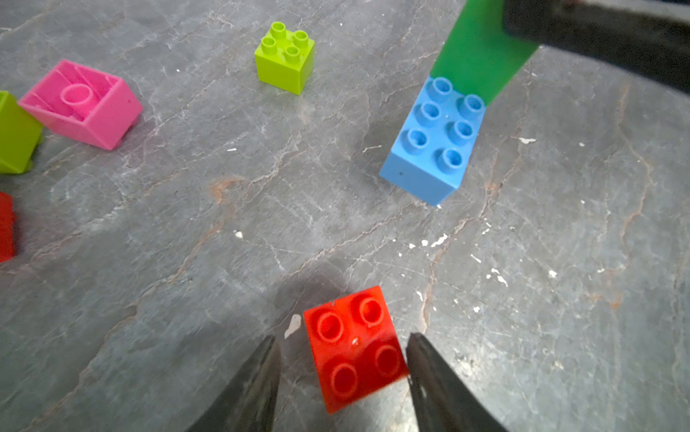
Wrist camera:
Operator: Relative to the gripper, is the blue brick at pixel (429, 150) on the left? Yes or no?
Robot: no
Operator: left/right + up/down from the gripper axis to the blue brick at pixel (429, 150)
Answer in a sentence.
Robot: It's 3.7 centimeters to the right and 6.5 centimeters up in the gripper's frame.
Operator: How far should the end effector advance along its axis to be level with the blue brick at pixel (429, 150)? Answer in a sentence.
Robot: The axial distance from the jaws to the blue brick at pixel (429, 150) is 4.2 centimeters.
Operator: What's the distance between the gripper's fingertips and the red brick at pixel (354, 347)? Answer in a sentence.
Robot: The red brick at pixel (354, 347) is located 1.3 centimeters from the end effector's fingertips.
